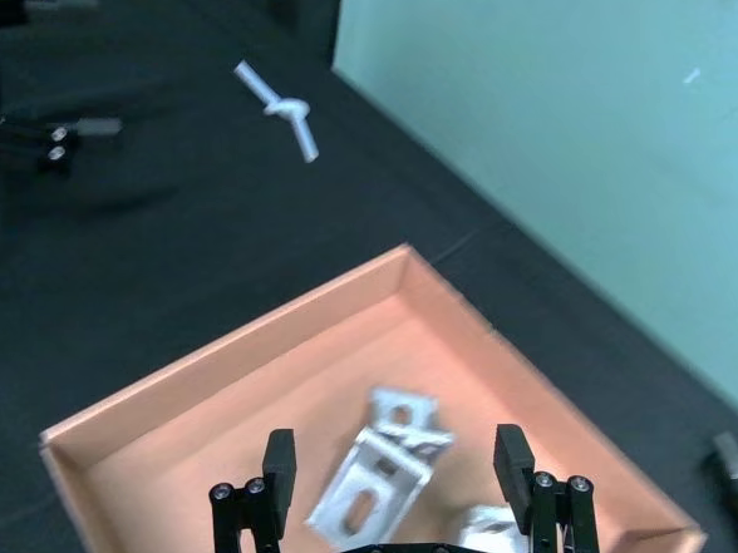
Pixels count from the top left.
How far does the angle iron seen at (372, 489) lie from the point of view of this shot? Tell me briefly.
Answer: About 22.0 cm.
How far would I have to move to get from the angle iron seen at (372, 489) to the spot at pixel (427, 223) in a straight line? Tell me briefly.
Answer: approx 20.3 cm
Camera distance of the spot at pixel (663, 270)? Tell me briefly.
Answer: About 62.1 cm.
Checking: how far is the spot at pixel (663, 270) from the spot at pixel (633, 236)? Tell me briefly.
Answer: My estimate is 5.5 cm.
